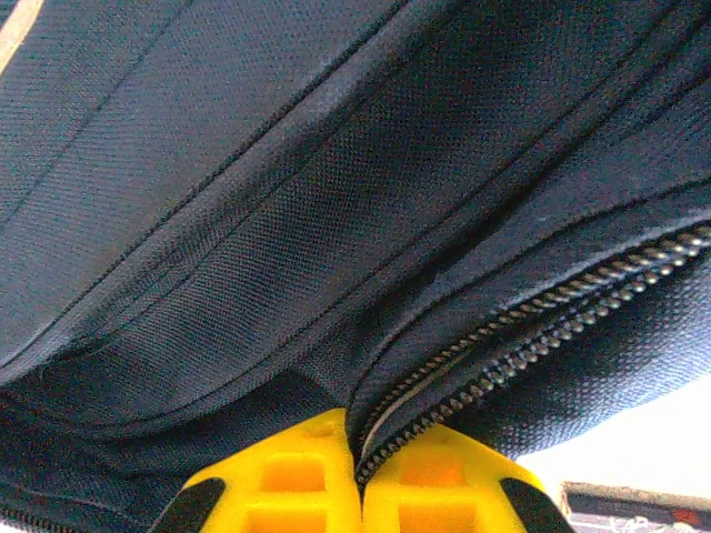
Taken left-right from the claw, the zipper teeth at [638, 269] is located 3.8 cm right.
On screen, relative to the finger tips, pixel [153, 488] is lower.
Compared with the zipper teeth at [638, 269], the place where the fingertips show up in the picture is lower.
